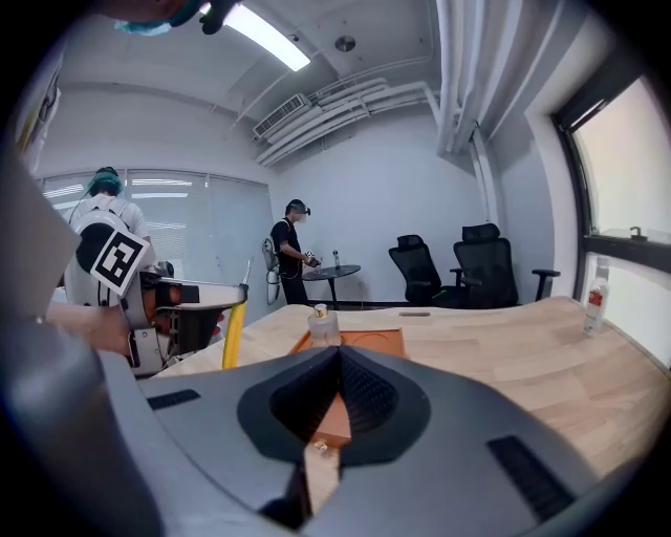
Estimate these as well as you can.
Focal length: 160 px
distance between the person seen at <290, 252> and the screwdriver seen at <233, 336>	1.37 meters
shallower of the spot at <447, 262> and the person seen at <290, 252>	the person seen at <290, 252>
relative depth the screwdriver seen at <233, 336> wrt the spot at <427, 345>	-0.21 meters
